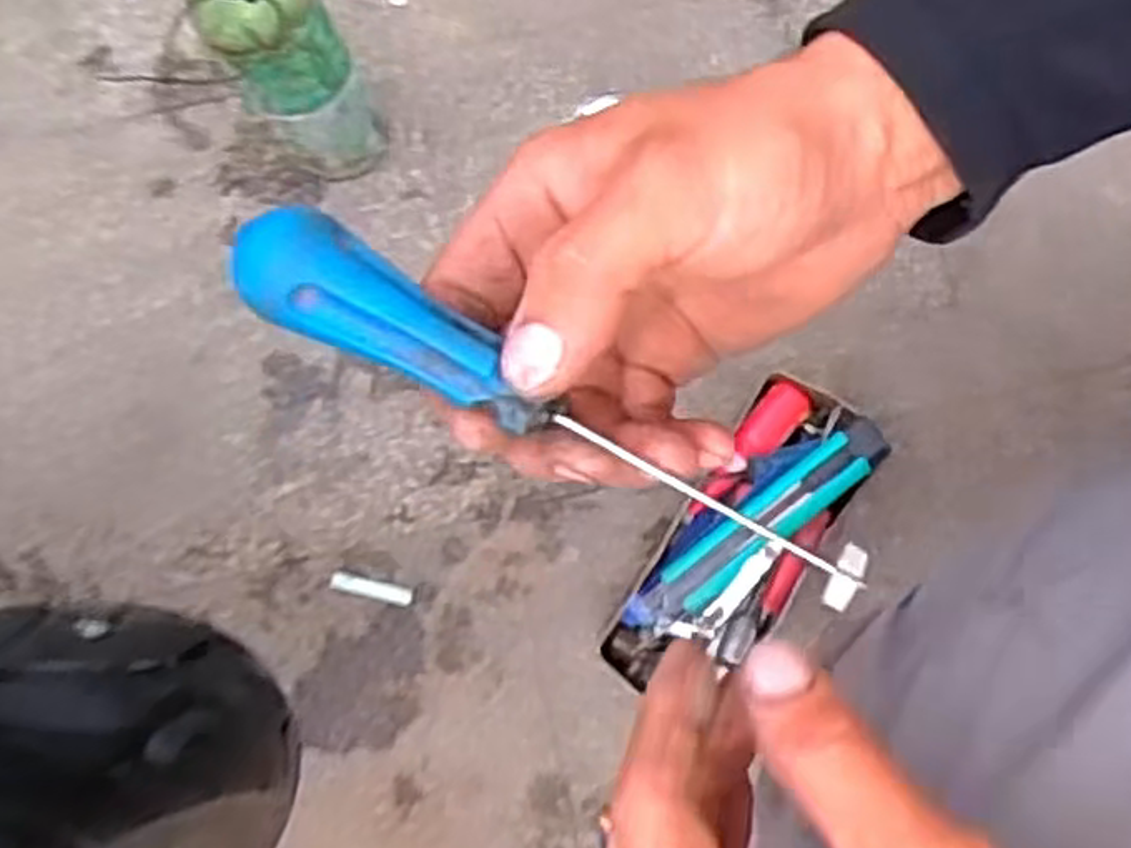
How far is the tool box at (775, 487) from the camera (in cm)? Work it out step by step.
Edge pixels: (832, 396), (638, 693)
Physical size ≈ 20.0 cm
Size in the image = √((832 − 638)² + (693 − 396)²) = 355 px
Focal length ≈ 1130 px
Distance from the camera = focal length × physical size ÷ size in the image = 1130 × 20.0 ÷ 355 = 63.7 cm
